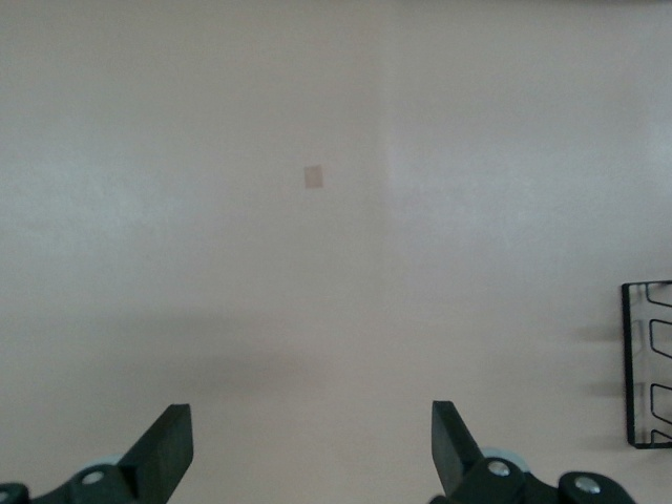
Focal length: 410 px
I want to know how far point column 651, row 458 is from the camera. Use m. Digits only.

0.557

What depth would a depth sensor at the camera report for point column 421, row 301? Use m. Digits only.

0.555

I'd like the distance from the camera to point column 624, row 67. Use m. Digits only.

0.544

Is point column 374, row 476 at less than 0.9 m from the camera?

Yep.

